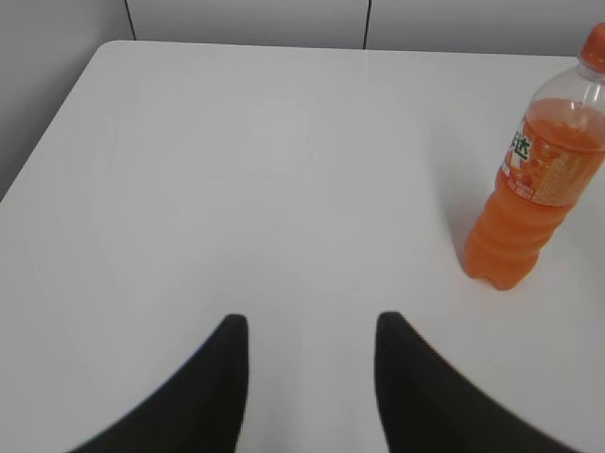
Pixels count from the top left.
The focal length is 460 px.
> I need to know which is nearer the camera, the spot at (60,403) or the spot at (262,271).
The spot at (60,403).
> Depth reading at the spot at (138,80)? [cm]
64.2 cm.
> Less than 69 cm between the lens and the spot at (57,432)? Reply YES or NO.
YES.
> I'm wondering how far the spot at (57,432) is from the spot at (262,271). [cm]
19.3 cm.
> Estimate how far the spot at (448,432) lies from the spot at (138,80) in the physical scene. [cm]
65.8 cm.
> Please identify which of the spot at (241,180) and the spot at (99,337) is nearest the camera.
The spot at (99,337).
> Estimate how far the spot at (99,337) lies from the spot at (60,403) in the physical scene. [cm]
5.4 cm.
